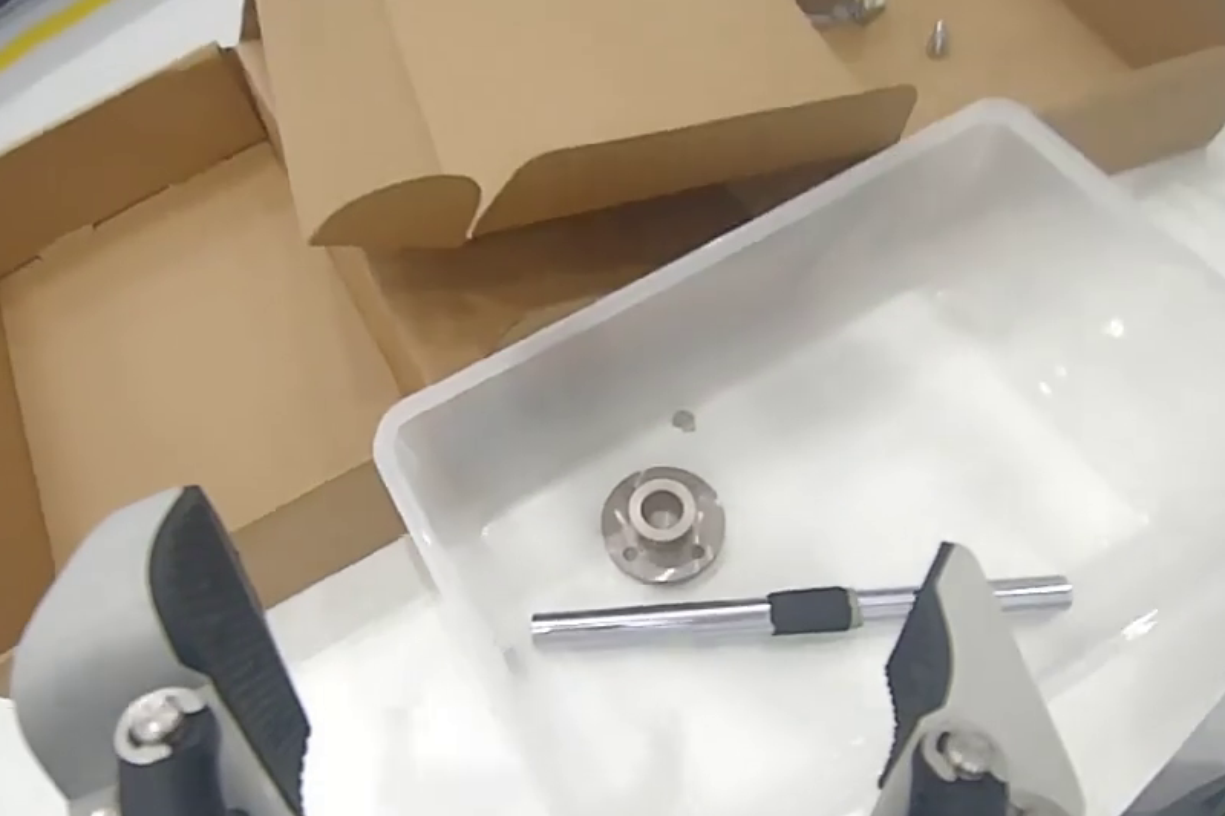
Is the width of the round metal flanged bushing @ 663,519 larger than 8.2 cm? No
how far and which way, in camera directions (left/right, up/down, forward/back), is the rod @ 833,610 from the round metal flanged bushing @ 663,519? 6.6 cm to the right, 3.8 cm down, 3.4 cm back
